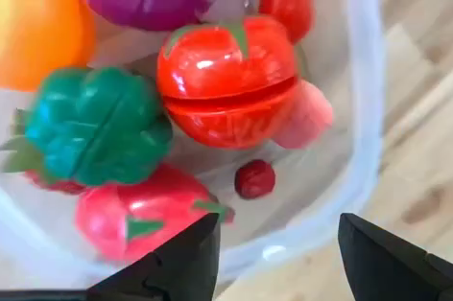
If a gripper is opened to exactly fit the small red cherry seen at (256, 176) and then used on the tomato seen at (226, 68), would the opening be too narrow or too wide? too narrow
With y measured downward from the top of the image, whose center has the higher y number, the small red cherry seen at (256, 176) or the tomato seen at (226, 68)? the small red cherry
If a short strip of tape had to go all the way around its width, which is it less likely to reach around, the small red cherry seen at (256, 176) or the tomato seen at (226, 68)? the tomato
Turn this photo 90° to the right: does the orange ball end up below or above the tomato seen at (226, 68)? above
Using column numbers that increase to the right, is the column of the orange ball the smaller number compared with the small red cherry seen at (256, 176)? yes
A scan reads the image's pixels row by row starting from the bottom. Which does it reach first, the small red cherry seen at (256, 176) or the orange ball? the small red cherry
